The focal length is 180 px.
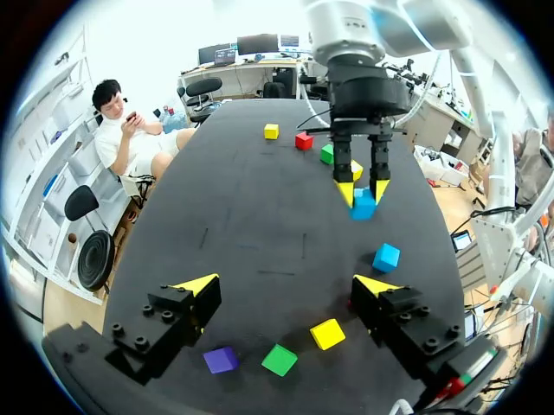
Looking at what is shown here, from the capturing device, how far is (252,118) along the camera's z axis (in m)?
0.532

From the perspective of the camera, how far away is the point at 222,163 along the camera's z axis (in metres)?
0.391

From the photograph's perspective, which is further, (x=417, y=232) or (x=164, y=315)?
(x=417, y=232)

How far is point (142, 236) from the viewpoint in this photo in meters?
0.275

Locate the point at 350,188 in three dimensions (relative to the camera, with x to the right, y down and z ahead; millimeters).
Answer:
(81, -30, 217)

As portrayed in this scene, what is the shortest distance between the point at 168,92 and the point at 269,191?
98.41 inches

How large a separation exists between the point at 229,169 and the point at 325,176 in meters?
0.205

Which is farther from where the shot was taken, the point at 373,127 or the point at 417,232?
the point at 417,232

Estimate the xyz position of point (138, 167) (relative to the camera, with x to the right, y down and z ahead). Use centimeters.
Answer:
(-91.7, -27.8, 84.5)

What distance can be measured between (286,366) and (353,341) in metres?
0.099

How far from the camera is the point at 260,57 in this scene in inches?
71.00

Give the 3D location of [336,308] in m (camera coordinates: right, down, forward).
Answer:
(0.070, 0.133, 0.219)

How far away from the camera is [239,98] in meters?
2.629

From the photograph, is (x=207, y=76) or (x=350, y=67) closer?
(x=350, y=67)

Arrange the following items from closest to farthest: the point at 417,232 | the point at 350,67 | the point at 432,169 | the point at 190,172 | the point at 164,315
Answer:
the point at 164,315
the point at 350,67
the point at 417,232
the point at 190,172
the point at 432,169

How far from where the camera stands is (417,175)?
38.5 centimetres

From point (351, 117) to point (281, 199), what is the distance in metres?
0.192

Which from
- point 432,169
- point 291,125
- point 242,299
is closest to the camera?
point 242,299

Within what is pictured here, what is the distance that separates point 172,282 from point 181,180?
0.234m

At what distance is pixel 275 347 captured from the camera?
0.545 feet

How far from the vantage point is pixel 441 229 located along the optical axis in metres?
0.287

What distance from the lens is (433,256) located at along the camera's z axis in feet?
0.834

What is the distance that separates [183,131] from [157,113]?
4.392 feet
